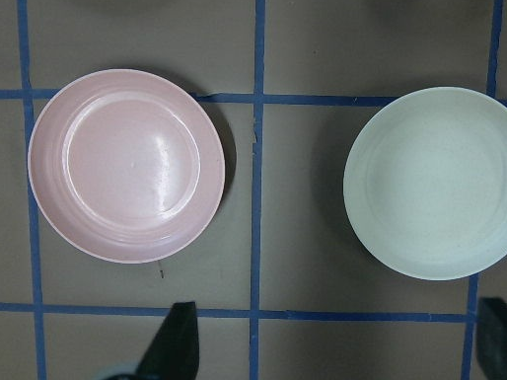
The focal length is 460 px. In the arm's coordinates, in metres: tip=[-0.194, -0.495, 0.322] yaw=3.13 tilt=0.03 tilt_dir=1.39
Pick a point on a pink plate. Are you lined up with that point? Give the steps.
Pink plate: pixel (125, 165)
Going straight down, the gripper lands at: (311, 158)
Gap right in the picture ≈ -0.201 m
Gap up in the picture ≈ -0.007 m
Picture right, in the arm's axes = (cos(yaw), sin(yaw)) = (cos(3.13), sin(3.13)) = (-1.000, 0.012)
Picture up, in the arm's axes = (-sin(yaw), cos(yaw)) = (-0.012, -1.000)
Move = gap right * picture right + gap up * picture up = -0.201 * (-1.000, 0.012) + (-0.007) * (-0.012, -1.000) = (0.201, 0.005) m
New position = tip + move = (-0.194, -0.495) + (0.201, 0.005) = (0.007, -0.490) m
Distance to move = sqrt(0.201^2 + 0.005^2) = 0.201 m
Lined up (within 0.02 m)? 0.201 >= 0.02, so no
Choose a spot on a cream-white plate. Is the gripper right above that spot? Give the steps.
Cream-white plate: pixel (441, 182)
Going straight down, the gripper lands at: (311, 158)
Gap right in the picture ≈ 0.139 m
Gap up in the picture ≈ -0.025 m
Picture right, in the arm's axes = (cos(yaw), sin(yaw)) = (cos(3.13), sin(3.13)) = (-1.000, 0.012)
Picture up, in the arm's axes = (-sin(yaw), cos(yaw)) = (-0.012, -1.000)
Move = gap right * picture right + gap up * picture up = 0.139 * (-1.000, 0.012) + (-0.025) * (-0.012, -1.000) = (-0.139, 0.027) m
New position = tip + move = (-0.194, -0.495) + (-0.139, 0.027) = (-0.333, -0.468) m
Distance to move = sqrt((-0.139)^2 + 0.027^2) = 0.142 m
Lined up (within 0.02 m)? 0.142 >= 0.02, so no
